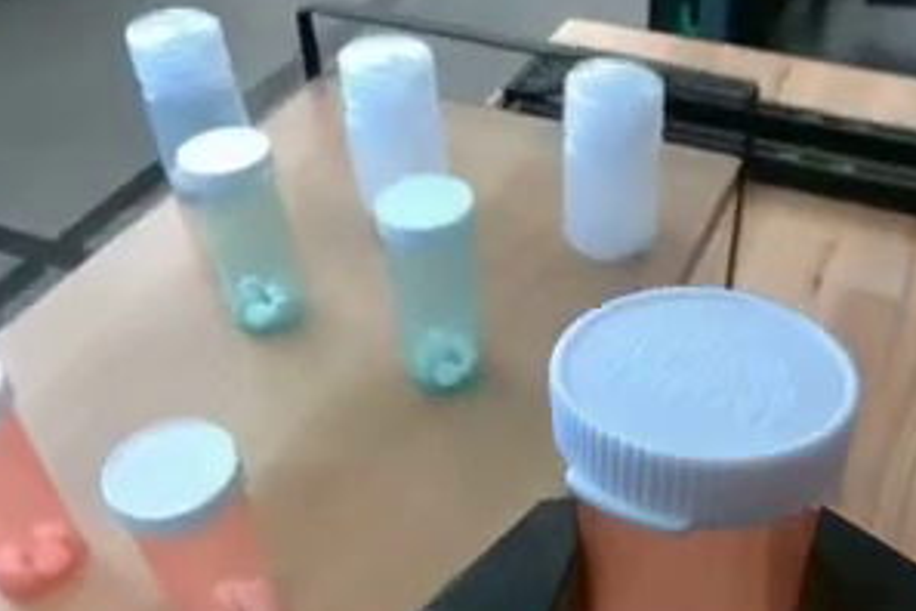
**Because of the white cap at (701,384), which side of the frame is the risky lane, left or right?**
right

**Moving the white cap at (701,384) which way, left or right, would make it less off-centre in the picture?**
left

